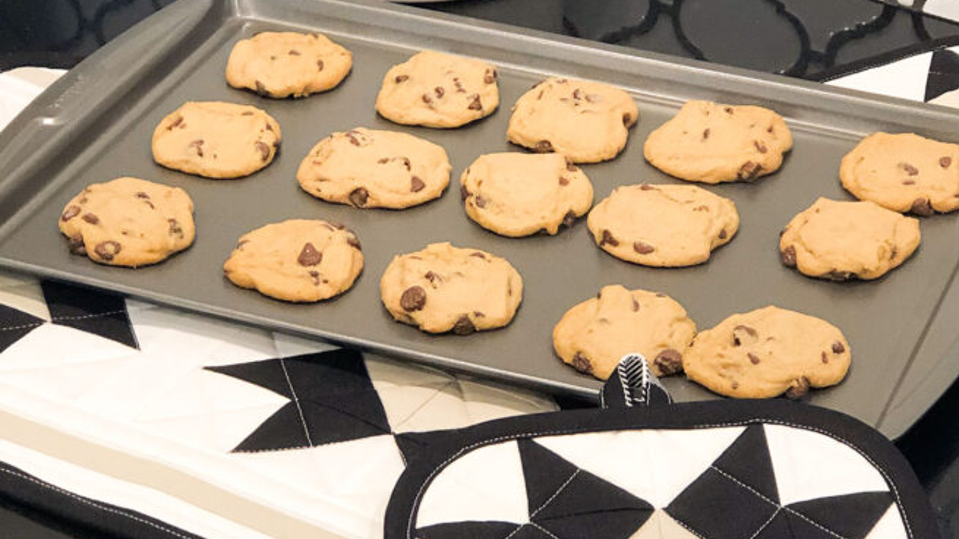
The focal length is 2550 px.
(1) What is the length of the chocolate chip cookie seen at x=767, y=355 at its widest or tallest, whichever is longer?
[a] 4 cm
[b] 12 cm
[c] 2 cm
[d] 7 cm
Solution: [d]
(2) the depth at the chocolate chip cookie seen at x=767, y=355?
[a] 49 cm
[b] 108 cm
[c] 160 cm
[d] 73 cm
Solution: [b]
